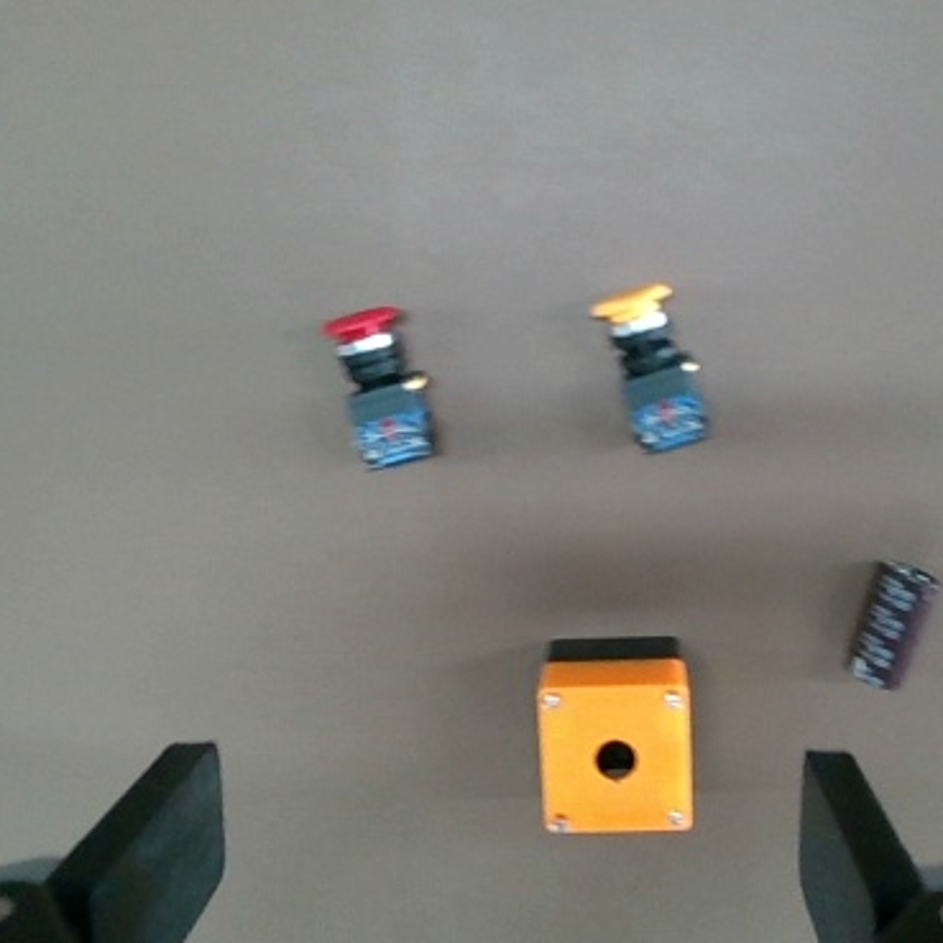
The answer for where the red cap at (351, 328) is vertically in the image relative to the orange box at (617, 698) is up.
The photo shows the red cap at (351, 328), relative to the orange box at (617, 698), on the left.
